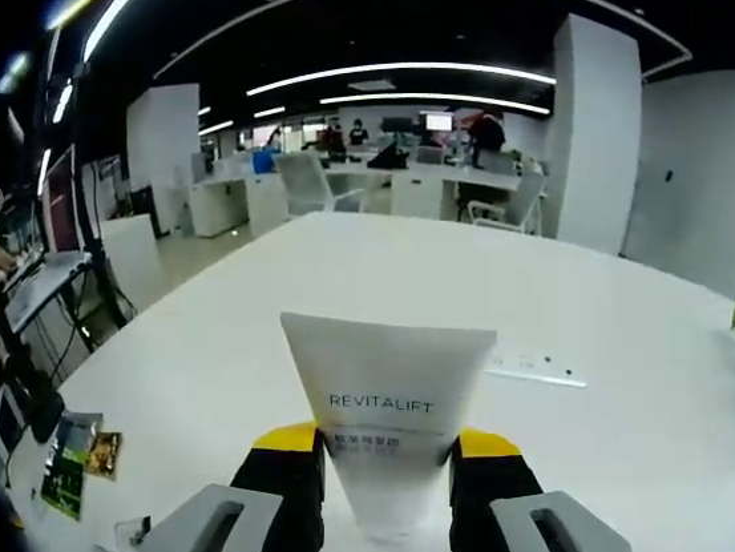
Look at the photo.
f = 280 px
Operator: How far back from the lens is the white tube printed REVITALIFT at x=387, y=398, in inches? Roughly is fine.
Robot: About 3in from the camera.
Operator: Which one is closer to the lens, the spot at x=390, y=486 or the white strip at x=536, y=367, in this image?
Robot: The spot at x=390, y=486 is closer.
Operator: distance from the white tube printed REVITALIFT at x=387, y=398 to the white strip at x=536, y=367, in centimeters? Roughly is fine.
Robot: Straight line: 30cm.
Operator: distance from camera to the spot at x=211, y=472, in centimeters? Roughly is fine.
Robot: About 18cm from the camera.
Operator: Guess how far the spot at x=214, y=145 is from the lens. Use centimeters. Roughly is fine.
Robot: About 442cm from the camera.
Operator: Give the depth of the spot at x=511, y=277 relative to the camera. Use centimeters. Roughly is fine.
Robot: Close to 50cm.
